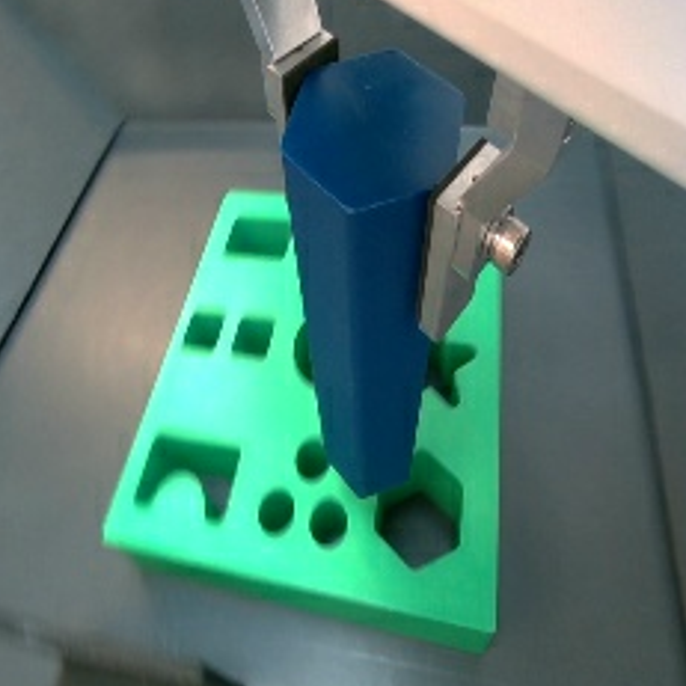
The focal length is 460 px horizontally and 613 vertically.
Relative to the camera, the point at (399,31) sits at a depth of 443 millimeters.
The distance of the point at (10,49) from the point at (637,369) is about 650 millimeters.
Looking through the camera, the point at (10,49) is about 497 millimeters away.
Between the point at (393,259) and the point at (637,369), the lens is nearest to the point at (393,259).
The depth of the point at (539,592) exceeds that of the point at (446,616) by 44 millimeters.
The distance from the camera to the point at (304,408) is 303 millimeters.
